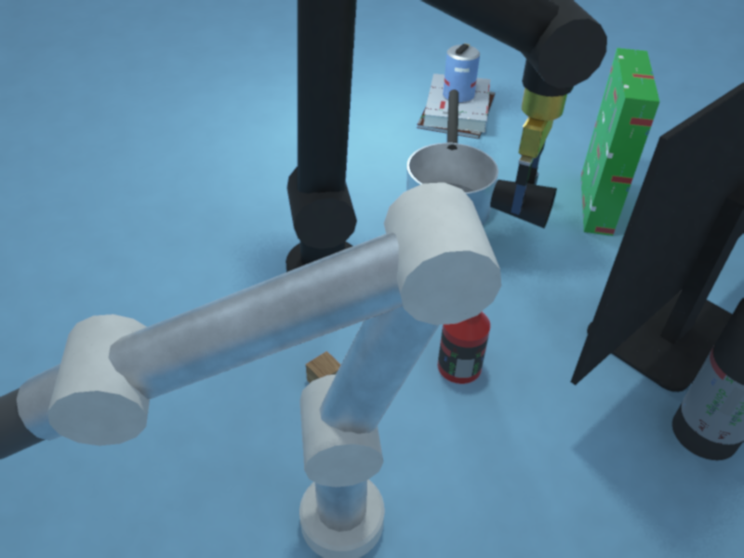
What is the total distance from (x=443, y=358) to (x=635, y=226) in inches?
14.95

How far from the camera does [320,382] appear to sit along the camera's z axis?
0.678m

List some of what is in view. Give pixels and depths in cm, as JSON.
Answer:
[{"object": "can", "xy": [461, 73], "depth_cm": 146.0}, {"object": "monitor", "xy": [675, 252], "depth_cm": 82.9}]

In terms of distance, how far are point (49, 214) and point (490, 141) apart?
0.927 metres

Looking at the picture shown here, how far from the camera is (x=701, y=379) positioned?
844 millimetres

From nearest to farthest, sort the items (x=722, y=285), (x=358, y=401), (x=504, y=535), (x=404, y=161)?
(x=358, y=401), (x=504, y=535), (x=722, y=285), (x=404, y=161)

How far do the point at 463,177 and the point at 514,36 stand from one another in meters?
0.465

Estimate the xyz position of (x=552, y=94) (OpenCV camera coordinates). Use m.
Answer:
(0.260, -0.265, 0.941)

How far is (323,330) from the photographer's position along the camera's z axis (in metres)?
0.530

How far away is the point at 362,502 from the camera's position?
2.450 feet

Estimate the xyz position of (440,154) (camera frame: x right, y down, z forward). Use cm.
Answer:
(13.5, -24.6, 129.7)

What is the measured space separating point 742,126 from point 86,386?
28.55 inches

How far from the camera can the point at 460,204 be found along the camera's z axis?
51.8cm

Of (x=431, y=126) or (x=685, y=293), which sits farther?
(x=431, y=126)

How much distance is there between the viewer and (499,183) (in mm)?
1109

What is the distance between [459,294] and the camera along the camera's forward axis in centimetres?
50.1

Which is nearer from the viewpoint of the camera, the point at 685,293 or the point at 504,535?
the point at 504,535

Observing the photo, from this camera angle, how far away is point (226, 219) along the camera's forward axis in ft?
4.098
